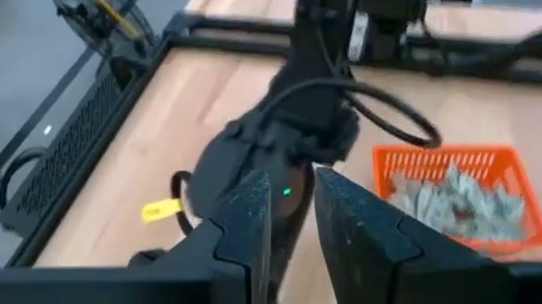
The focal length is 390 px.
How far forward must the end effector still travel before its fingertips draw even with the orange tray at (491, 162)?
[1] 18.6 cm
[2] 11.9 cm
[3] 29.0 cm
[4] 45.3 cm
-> [3] 29.0 cm
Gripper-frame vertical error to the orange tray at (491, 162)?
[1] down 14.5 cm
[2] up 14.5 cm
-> [1] down 14.5 cm
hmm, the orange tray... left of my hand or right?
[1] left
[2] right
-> [2] right
